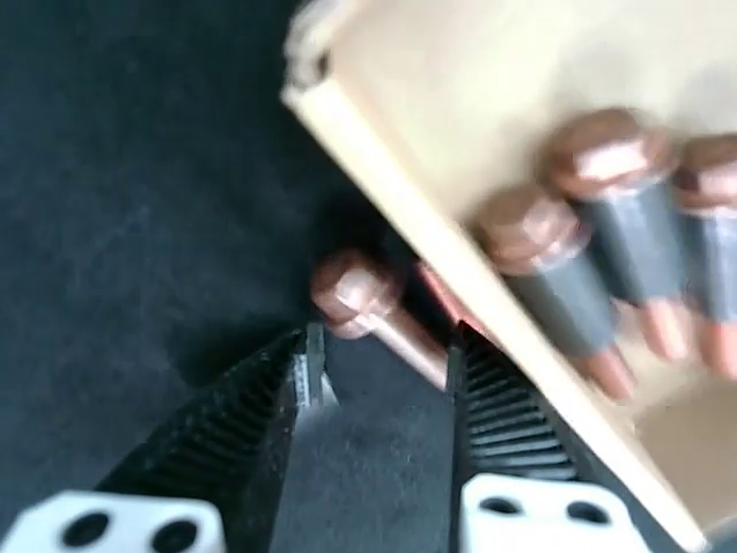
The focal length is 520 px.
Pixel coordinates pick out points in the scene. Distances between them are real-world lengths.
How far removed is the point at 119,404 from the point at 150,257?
45mm

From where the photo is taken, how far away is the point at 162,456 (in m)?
0.08

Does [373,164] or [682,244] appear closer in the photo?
[373,164]

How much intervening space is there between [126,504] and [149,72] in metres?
0.08

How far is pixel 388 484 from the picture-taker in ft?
0.56

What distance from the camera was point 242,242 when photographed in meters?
0.12

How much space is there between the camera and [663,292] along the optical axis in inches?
4.78

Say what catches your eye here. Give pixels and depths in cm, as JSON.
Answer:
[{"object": "loose copper bolt", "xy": [359, 297], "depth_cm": 11.9}, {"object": "cardboard box", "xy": [392, 185], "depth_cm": 8.3}, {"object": "black cloth", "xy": [138, 174], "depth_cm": 11.0}]

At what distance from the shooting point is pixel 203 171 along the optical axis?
111mm

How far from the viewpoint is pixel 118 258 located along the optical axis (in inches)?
4.66

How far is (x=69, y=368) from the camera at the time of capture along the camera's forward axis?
131 millimetres

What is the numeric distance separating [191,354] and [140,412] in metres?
0.02

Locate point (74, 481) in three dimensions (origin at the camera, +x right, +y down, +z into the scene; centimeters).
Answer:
(-8.3, 5.8, 14.8)

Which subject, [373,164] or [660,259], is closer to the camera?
[373,164]

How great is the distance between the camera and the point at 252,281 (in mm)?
125

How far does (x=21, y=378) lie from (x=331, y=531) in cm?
10.6

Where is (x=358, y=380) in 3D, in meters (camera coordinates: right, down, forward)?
(-0.003, 0.029, 0.147)
